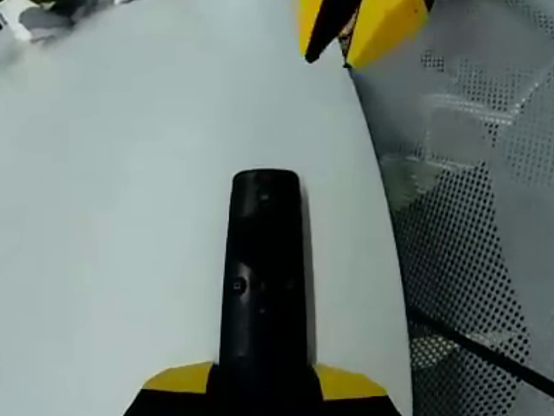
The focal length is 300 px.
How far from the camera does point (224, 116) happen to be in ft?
0.699

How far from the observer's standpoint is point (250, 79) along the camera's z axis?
0.241 m

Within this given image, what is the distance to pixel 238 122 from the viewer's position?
0.210 m

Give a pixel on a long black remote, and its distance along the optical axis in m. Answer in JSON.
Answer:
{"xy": [263, 279], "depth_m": 0.122}

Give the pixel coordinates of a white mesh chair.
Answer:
[534,193]

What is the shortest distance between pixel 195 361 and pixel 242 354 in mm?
33

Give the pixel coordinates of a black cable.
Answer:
(520, 374)

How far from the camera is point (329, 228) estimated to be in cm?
16.4

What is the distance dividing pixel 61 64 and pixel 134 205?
12.10 inches

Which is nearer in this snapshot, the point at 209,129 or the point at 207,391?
the point at 207,391

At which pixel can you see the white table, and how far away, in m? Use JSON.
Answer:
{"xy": [82, 205], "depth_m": 0.169}

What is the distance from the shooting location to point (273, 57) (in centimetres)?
26.5

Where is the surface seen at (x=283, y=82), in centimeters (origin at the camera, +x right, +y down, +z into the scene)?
(0.6, -10.6, 23.9)

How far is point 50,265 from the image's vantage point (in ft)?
0.477

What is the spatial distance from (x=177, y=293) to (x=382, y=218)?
0.121 m

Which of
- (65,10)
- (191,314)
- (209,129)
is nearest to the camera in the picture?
(191,314)

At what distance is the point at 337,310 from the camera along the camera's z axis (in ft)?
0.455

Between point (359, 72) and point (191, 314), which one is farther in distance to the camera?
point (359, 72)

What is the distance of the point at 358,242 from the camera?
15.9cm

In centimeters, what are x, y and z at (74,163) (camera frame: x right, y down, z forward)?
(-15.6, -3.6, 19.1)

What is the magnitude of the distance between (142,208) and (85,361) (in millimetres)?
96
